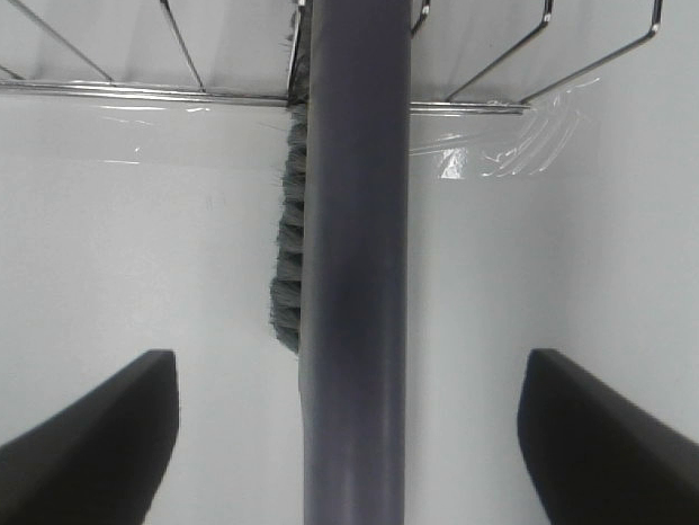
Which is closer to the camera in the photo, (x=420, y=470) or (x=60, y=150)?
(x=60, y=150)

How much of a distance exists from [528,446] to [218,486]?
0.625ft

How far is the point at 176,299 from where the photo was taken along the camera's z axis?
0.834 ft

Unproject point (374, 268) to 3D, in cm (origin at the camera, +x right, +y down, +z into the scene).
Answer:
(0.7, 0.2, 14.9)

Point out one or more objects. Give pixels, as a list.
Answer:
- grey brush [290,242]

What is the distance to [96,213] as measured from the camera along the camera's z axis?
245mm

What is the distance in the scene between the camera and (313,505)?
155 millimetres

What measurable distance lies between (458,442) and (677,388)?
0.376 feet

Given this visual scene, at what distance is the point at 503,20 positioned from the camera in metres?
0.252

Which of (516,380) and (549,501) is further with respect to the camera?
(516,380)

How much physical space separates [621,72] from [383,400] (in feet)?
0.674

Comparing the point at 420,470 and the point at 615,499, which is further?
the point at 420,470

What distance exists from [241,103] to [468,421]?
0.184 metres

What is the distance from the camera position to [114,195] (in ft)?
0.804

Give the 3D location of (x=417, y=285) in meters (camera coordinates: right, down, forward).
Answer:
(0.032, 0.011, 0.266)

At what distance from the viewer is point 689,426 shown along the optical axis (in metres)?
0.292

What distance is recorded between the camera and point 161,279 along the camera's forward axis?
9.93 inches

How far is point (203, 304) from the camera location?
10.08 inches
